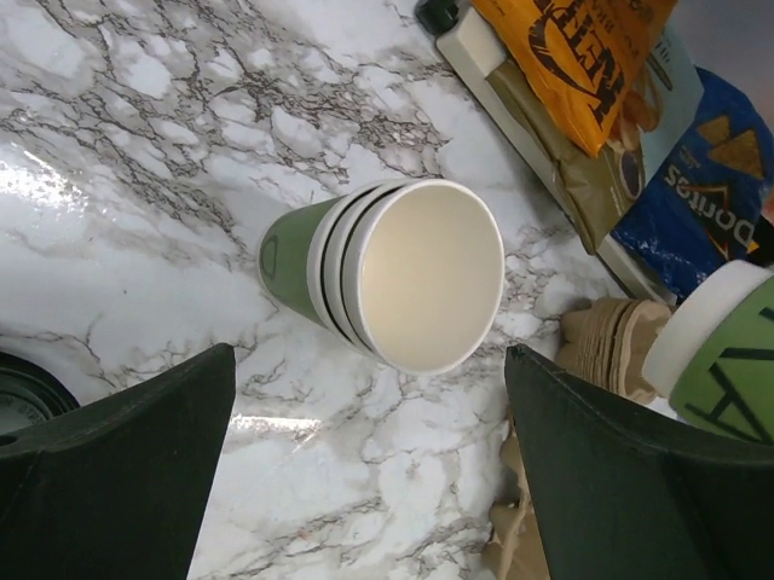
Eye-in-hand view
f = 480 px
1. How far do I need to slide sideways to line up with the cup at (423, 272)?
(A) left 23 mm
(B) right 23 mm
B
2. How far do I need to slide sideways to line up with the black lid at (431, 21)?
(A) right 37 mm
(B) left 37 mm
A
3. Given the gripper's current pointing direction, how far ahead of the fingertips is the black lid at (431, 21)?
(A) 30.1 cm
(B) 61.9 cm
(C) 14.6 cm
A
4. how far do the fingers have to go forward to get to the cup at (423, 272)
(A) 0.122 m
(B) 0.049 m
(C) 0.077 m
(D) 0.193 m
C
